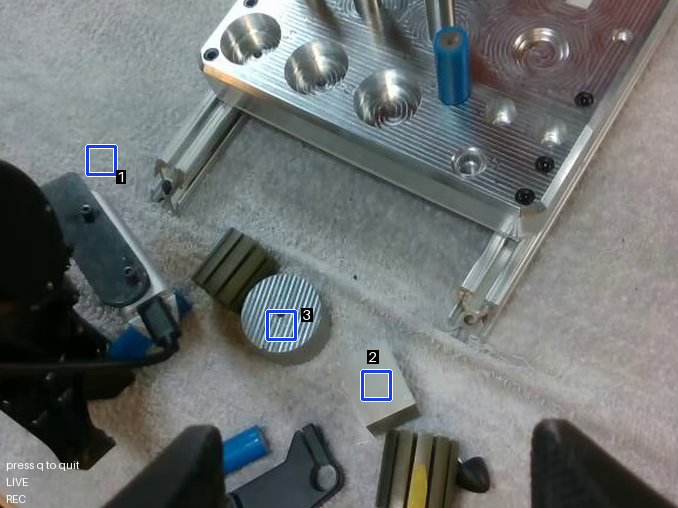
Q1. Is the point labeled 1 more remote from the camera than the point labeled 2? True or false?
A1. true

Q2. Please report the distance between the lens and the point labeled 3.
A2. 16.3 in

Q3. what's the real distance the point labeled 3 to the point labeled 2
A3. 2.7 in

